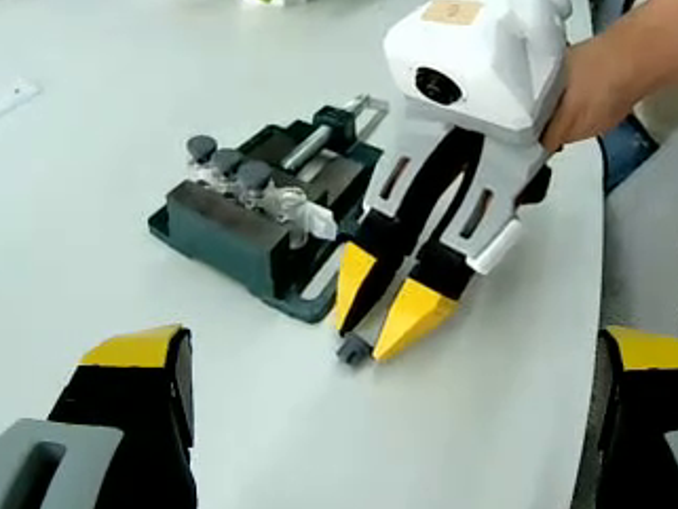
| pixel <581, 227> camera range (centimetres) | 32.3 |
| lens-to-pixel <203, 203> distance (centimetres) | 25.0 |
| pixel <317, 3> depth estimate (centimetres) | 66.8 |
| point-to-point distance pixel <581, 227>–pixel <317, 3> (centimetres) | 58.4 |
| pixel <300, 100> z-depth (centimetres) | 42.3 |
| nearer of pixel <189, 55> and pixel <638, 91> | pixel <638, 91> |
